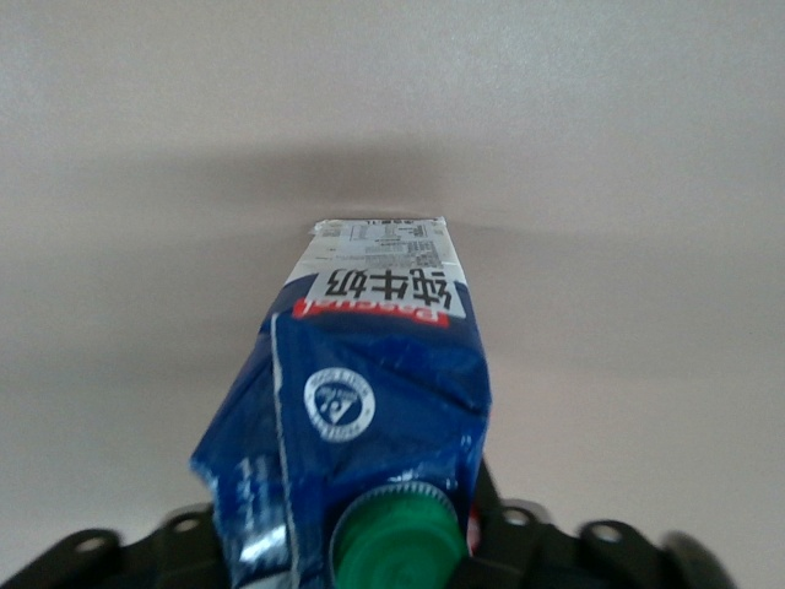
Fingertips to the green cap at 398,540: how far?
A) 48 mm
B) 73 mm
B
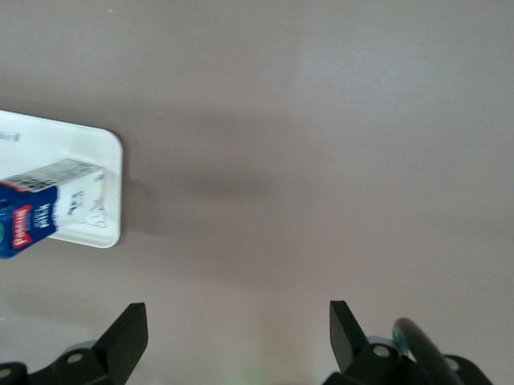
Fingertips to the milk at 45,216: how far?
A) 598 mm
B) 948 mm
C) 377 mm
C
